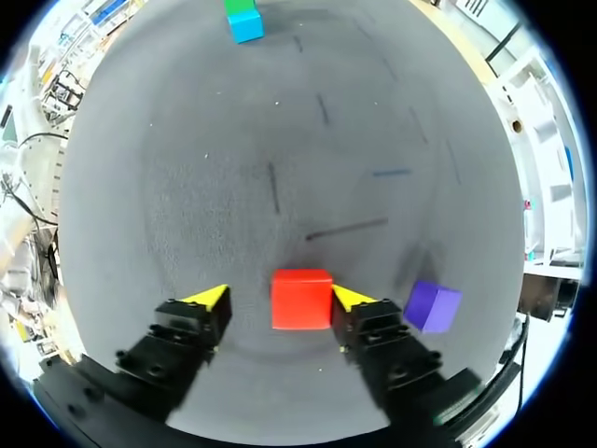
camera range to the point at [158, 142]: 13.6 cm
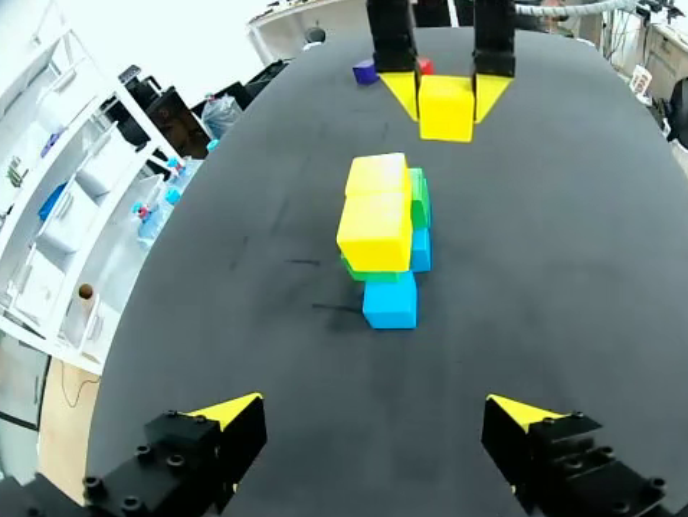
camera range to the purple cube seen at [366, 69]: 39.1 cm
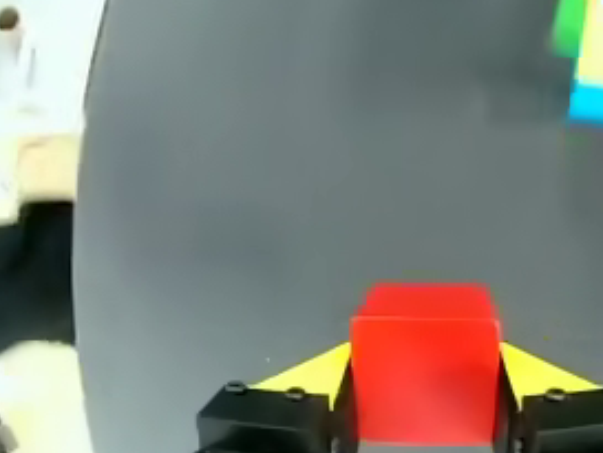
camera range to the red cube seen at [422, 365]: 9.3 cm
